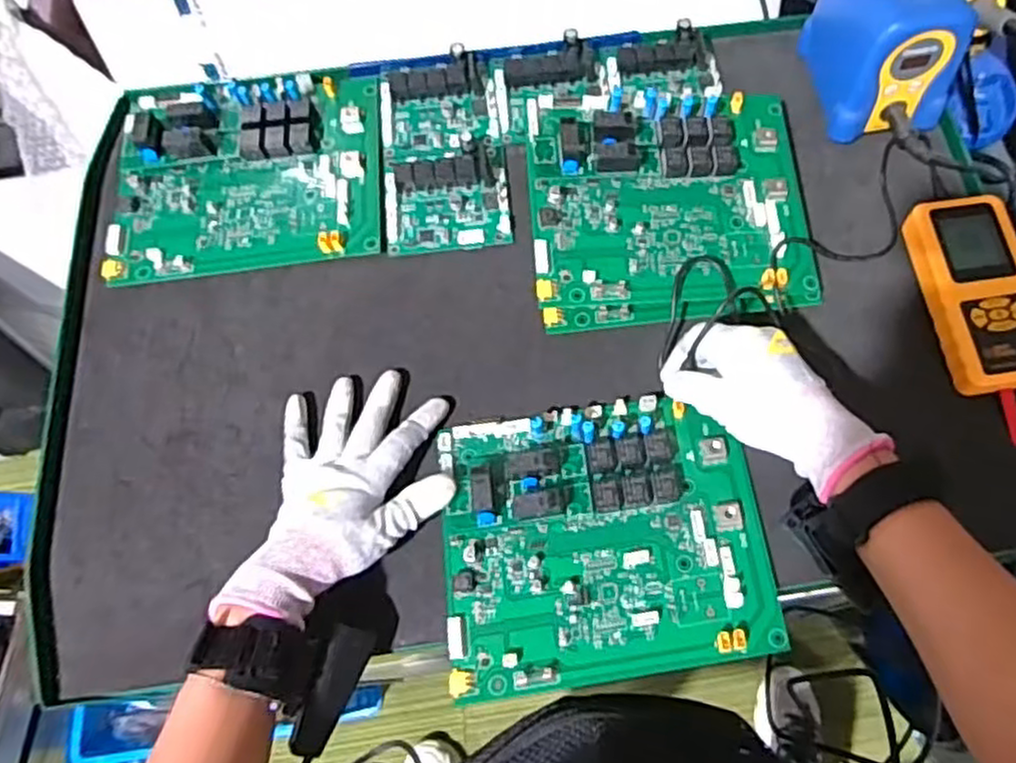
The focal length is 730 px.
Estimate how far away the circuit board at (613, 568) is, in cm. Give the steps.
Endpoints: (445, 570), (761, 516)
Real size ≈ 20.3 cm
Size in pixels = sqrt((761 - 445)^2 + (570 - 516)^2) = 321 px
Depth = focal length * real size / size in pixels = 730 * 20.3 / 321 = 46.2 cm
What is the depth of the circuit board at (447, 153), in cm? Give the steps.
Endpoints: (435, 61), (451, 251)
Real size ≈ 15.3 cm
Size in pixels = sqrt((451 - 435)^2 + (251 - 61)^2) = 191 px
Depth = focal length * real size / size in pixels = 730 * 15.3 / 191 = 58.5 cm
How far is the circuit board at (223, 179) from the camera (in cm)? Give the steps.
Endpoints: (116, 191), (380, 165)
Real size ≈ 21.1 cm
Size in pixels = sqrt((380 - 116)^2 + (191 - 165)^2) = 265 px
Depth = focal length * real size / size in pixels = 730 * 21.1 / 265 = 58.1 cm
